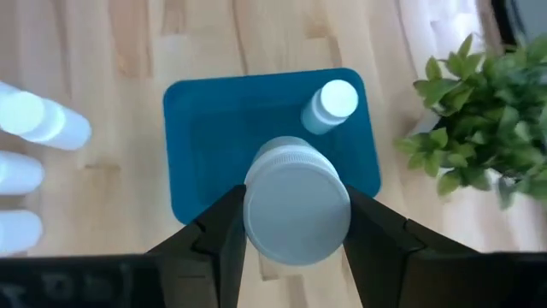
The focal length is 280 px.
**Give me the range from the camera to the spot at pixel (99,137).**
29.6 cm

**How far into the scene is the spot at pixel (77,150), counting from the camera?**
29.2 cm

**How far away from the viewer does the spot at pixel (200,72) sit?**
32.1 cm

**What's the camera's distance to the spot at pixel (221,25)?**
33.3 cm

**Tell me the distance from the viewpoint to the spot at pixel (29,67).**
29.8 cm

